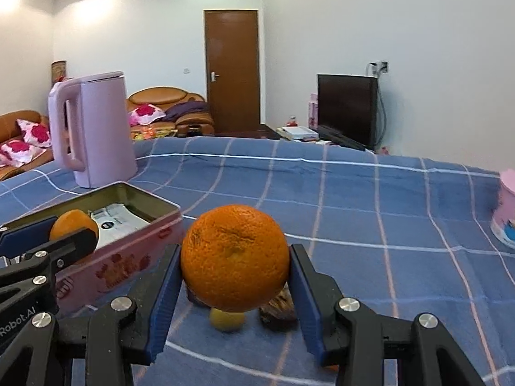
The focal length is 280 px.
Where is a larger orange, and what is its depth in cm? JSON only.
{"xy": [235, 253], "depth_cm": 9.9}
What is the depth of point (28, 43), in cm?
284.3
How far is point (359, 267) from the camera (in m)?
0.25
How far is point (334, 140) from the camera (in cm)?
191.3
